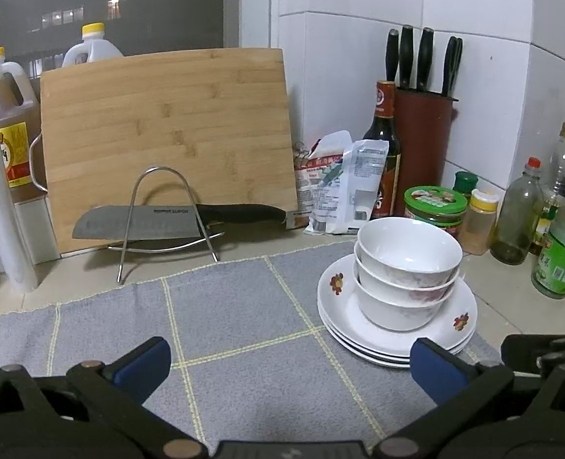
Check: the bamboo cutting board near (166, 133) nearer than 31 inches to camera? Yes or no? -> yes
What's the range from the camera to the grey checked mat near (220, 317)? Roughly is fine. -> 17 inches
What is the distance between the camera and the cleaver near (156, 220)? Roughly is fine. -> 19 inches
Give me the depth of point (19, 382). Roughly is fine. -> 3 inches
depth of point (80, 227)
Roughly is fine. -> 17 inches
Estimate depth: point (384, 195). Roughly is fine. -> 23 inches
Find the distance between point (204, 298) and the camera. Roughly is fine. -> 18 inches
